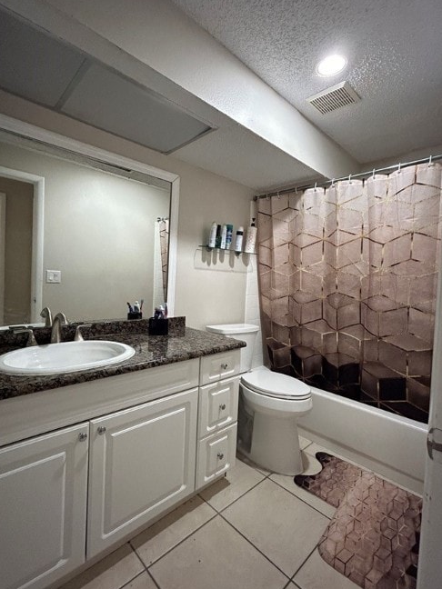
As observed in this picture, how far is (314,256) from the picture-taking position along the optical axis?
6.24 feet

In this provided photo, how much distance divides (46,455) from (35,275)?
0.79 metres

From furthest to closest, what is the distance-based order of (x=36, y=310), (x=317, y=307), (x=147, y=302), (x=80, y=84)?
(x=317, y=307) > (x=147, y=302) > (x=36, y=310) > (x=80, y=84)

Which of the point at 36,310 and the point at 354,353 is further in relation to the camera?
the point at 354,353

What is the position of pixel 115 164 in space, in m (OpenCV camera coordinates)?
(-0.60, -0.74, 1.39)

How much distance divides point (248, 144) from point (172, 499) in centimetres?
184

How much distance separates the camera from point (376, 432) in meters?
1.65

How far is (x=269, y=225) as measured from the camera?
2.09 metres

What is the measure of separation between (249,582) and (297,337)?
1341 millimetres

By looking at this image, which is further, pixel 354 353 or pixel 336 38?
pixel 354 353

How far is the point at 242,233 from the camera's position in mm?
2002

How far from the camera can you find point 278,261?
6.80ft

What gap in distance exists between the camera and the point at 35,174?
3.79 feet

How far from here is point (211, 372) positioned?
1300 mm

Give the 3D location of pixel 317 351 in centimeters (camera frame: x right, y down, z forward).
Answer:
(71, 41, 193)

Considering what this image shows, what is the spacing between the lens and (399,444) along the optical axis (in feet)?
5.14

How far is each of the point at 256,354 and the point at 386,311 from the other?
1000mm

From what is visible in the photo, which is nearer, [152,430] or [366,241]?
[152,430]

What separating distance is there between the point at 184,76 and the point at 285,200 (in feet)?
3.98

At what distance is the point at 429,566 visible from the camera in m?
0.58

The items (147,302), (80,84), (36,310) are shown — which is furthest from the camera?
(147,302)

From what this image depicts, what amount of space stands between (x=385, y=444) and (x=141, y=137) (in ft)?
7.57

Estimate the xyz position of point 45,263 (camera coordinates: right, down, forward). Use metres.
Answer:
(-0.87, -0.16, 1.21)
